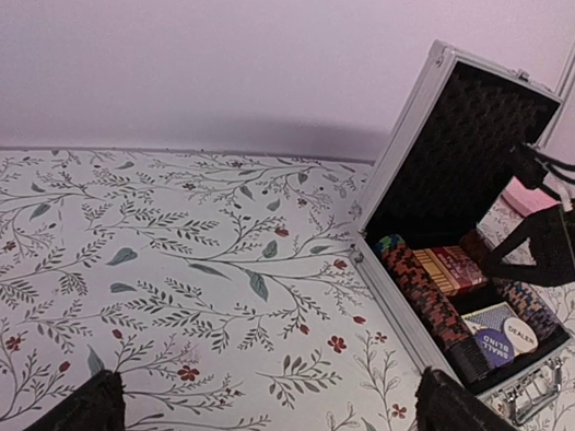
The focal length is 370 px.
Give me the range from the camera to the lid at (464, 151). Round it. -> 36 cm
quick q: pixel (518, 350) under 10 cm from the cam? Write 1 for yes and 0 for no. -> 0
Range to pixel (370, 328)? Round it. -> 33 cm
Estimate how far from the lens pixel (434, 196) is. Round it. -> 41 cm
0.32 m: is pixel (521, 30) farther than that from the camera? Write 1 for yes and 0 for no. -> 1
